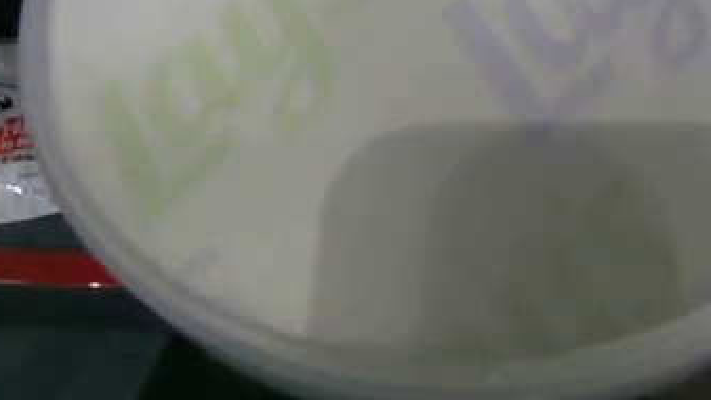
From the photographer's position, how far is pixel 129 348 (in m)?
1.047

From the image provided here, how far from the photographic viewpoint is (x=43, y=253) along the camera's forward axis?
0.717 metres

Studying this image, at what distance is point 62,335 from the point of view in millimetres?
1055

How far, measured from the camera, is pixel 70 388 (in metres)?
1.024

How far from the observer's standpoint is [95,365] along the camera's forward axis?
103.7 cm
